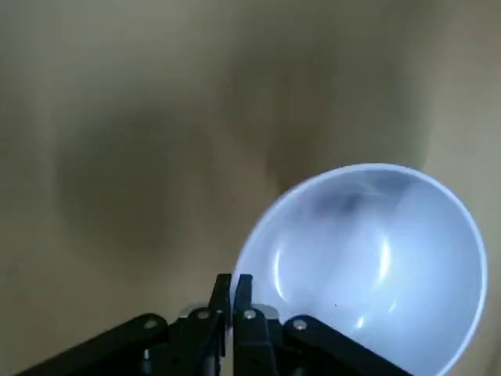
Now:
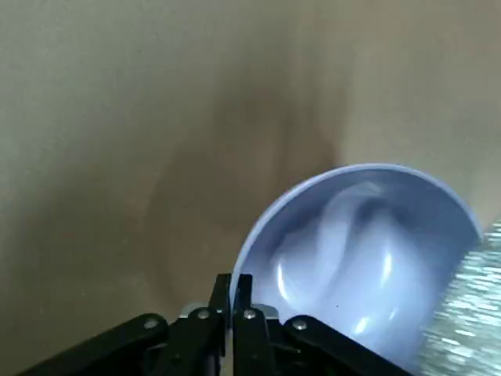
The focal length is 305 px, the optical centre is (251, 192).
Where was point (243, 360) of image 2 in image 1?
on the gripper
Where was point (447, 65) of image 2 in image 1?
[452, 47]
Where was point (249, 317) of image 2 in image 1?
on the gripper
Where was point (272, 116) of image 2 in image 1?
[321, 97]
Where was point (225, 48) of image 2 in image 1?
[287, 47]
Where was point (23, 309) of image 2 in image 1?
[154, 246]
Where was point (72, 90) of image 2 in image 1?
[182, 87]
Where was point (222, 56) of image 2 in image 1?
[285, 53]
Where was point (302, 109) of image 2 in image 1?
[343, 90]
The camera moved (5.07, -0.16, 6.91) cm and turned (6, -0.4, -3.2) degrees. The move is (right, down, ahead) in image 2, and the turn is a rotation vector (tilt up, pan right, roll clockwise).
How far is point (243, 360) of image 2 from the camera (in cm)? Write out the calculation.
Match in image 1: it moves with the camera, so can't triangulate
Depth ~ 7.8 cm
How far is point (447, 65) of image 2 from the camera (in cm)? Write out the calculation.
Match in image 1: (452, 47)
Lens distortion: small
Corrected for the turn = (452, 47) rotated by (-6, 0.4, 3.2) degrees = (453, 95)
Disparity in y = 95 - 65 = 30 px
Pixels from centre = 95 - 192 = -97 px
Depth = (focal length * move down - pixels from centre * move ahead) / disparity = (305 * (-0.16) - (-97) * 6.91) / 30 = (-48.8 - (-670.27)) / 30 = 621.47 / 30 = 20.7 cm
